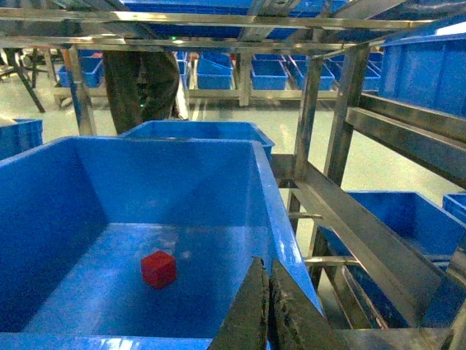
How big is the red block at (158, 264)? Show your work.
Actual span: about 5.3 cm
Opposite edges: (158, 251), (158, 288)
Apparent span = 288 - 251 = 37 px
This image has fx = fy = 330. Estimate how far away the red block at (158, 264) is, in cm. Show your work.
Depth = focal length * actual span / apparent span = 330 * 5.3 / 37 = 47.3 cm
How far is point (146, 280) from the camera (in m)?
0.475
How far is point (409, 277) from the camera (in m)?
0.497
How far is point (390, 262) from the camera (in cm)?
54.8
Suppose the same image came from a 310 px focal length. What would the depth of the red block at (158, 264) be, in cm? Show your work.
Depth = focal length * actual span / apparent span = 310 * 5.3 / 37 = 44.4 cm
